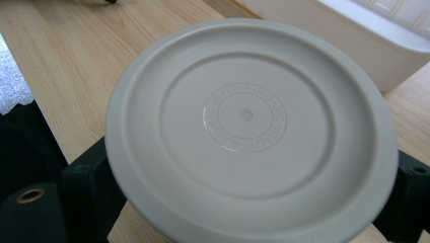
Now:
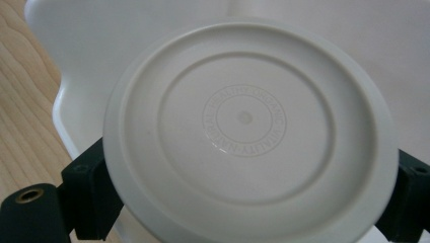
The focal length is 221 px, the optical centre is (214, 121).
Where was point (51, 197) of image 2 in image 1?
on the gripper
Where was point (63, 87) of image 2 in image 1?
out of view
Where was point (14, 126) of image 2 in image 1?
out of view
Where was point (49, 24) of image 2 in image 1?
out of view
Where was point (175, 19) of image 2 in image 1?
out of view
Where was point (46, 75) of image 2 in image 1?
out of view
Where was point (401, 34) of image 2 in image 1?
out of view
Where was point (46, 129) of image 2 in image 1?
out of view
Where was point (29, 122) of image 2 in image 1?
out of view
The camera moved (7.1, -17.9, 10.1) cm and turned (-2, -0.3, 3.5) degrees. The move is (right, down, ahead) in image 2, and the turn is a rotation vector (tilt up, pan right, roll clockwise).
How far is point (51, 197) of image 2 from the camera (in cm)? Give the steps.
Match in image 1: it moves with the camera, so can't triangulate
Depth ≈ 5.8 cm
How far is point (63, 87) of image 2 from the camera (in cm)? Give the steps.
Match in image 1: out of view, so can't triangulate
Depth ≈ 11.2 cm
